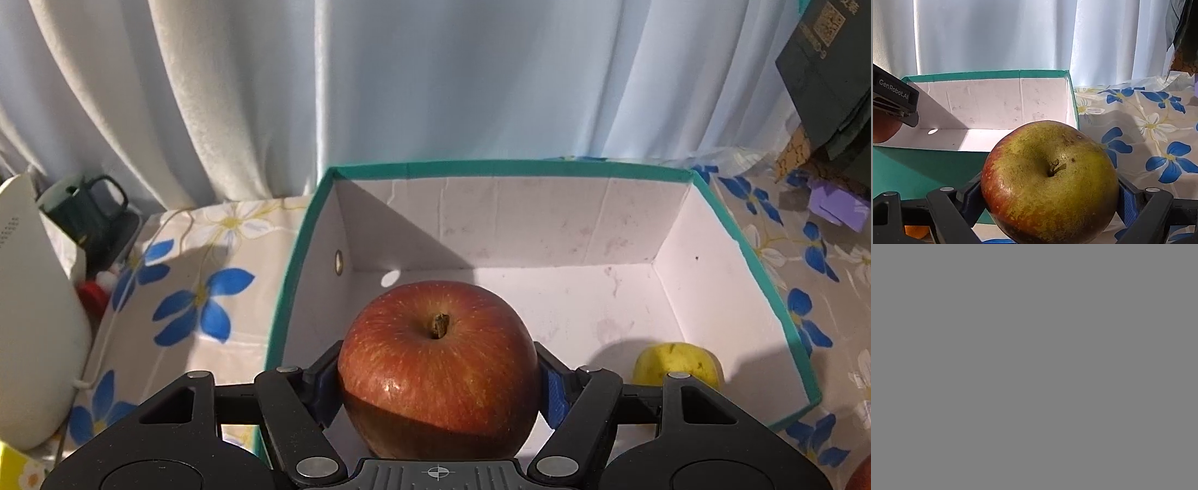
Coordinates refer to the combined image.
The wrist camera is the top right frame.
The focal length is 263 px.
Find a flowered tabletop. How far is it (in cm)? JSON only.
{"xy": [1186, 144], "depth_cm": 39.8}
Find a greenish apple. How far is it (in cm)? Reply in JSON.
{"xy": [1049, 184], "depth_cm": 9.9}
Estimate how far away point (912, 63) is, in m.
0.510
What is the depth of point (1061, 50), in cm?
56.6
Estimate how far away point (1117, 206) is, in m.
0.110
